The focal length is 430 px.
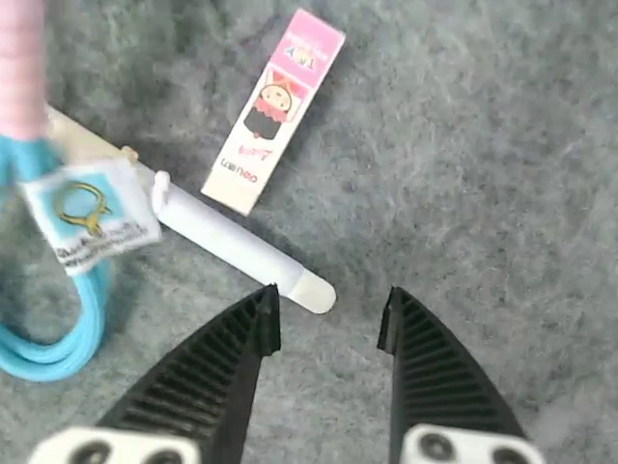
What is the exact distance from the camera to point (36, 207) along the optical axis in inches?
4.66

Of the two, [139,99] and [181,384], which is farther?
[139,99]

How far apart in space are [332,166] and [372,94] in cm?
2.7

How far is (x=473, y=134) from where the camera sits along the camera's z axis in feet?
0.495

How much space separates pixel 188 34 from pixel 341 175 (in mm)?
66

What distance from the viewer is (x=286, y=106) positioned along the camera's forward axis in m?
0.128

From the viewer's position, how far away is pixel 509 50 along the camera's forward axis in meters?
0.148

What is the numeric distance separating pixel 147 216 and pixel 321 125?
2.50 inches

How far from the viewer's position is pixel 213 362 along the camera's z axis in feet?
0.322

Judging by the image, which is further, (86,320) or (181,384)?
(86,320)

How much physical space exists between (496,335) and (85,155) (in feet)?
0.505

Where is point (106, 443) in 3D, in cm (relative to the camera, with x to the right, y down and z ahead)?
(-3.5, 3.4, 7.1)

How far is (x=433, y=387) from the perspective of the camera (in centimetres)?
9.1

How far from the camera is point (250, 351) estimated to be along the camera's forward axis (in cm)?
10.9

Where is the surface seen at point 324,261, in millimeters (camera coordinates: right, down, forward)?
(2, 10, 153)

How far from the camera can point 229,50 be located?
0.463 feet

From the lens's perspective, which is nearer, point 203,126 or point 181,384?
point 181,384

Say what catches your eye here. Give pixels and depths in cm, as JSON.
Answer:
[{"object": "white pen", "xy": [232, 247], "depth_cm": 14.1}]
